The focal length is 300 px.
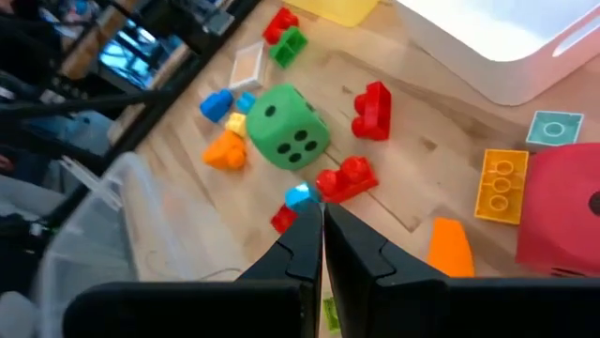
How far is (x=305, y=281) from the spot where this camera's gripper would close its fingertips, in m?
0.052

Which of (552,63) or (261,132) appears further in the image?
(261,132)

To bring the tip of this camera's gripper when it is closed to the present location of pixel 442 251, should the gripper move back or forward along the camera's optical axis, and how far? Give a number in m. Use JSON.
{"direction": "forward", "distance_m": 0.144}

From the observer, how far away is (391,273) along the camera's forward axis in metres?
0.060

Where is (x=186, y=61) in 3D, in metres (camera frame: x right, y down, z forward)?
(-0.261, -0.247, 0.705)

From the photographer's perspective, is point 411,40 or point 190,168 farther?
point 190,168

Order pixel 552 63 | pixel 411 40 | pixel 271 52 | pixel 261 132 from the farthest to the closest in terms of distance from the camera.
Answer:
1. pixel 271 52
2. pixel 411 40
3. pixel 261 132
4. pixel 552 63

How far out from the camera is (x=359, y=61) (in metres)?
0.432

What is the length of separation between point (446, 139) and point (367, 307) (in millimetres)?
301

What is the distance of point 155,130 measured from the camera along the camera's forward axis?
683 millimetres

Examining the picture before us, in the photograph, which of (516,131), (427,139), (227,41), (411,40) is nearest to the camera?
(516,131)

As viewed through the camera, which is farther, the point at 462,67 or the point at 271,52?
the point at 271,52

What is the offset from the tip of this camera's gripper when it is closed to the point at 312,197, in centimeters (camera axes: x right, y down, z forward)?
(0.5, 1.5, 24.6)

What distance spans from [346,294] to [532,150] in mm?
276

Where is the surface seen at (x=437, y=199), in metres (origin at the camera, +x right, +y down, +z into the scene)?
(0.137, 0.030, 0.302)

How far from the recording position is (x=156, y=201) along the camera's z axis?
1.020ft

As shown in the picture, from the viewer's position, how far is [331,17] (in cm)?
50.5

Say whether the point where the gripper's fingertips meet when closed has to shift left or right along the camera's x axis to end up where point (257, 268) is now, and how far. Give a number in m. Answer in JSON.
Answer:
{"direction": "left", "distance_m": 0.019}

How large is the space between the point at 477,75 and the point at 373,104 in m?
0.105

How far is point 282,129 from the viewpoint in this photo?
34.9 centimetres

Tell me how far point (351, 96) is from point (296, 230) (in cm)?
36.0

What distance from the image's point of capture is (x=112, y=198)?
1.311 ft

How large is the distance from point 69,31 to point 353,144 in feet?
6.396

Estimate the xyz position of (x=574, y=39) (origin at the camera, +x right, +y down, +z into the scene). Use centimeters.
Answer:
(20.9, -9.8, 23.1)

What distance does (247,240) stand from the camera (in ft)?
1.359

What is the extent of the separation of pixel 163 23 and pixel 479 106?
571 millimetres

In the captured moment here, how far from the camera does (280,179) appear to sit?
424mm
